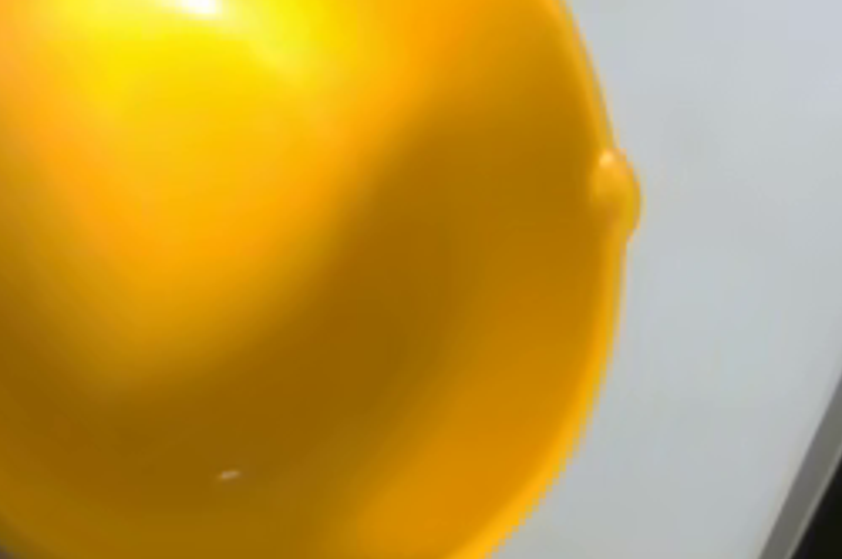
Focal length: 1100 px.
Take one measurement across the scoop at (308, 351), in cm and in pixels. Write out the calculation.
Physical size ~ 6.0 cm
Endpoints: (0, 544), (620, 157)
Size in pixels = sqrt((620 - 0)**2 + (544 - 157)**2) = 731 px
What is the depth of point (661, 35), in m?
0.340
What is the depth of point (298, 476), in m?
0.095
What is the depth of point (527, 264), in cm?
9.6
